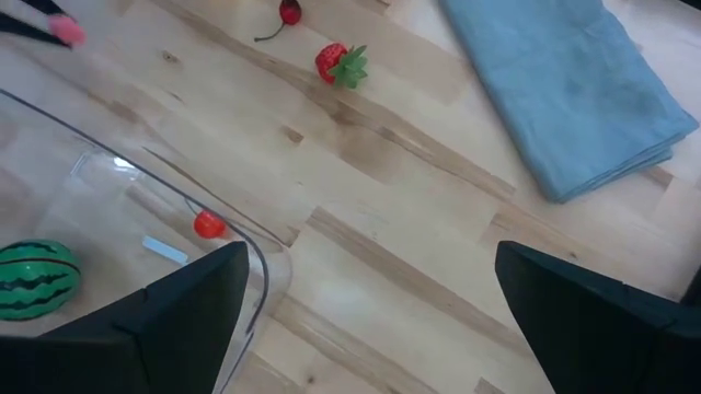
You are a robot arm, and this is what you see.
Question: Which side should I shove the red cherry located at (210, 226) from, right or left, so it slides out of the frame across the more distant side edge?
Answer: left

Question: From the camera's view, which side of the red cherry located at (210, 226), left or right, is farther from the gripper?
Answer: left

